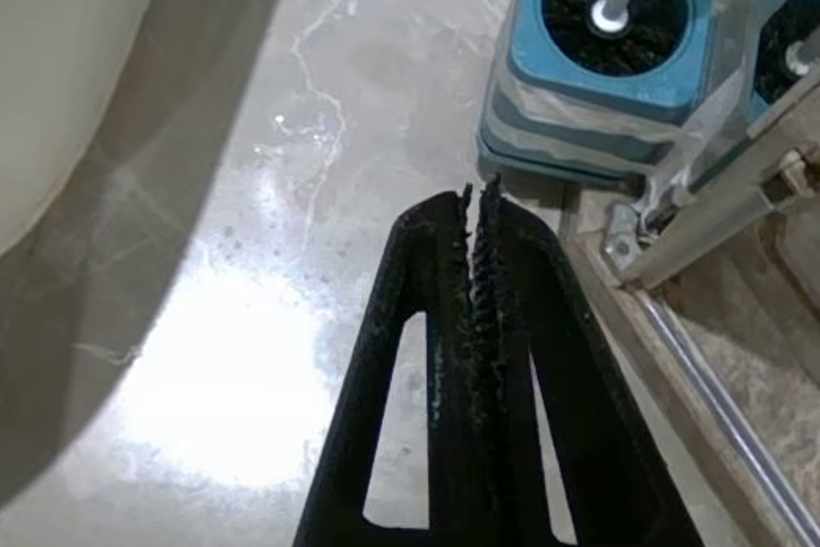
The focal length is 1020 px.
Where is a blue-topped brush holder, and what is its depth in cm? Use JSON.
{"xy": [590, 108], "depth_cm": 54.1}
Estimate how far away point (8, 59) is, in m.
0.54
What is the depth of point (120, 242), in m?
0.67
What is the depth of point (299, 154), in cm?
68.9
